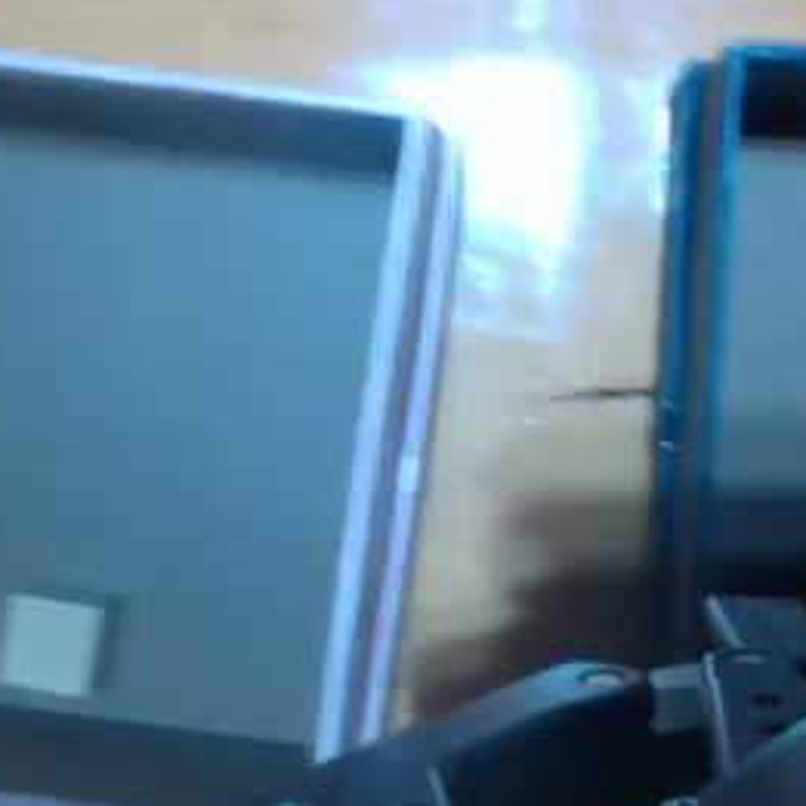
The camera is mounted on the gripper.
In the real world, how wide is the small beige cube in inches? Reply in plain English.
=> Width-wise, the small beige cube comes in at 0.9 inches.
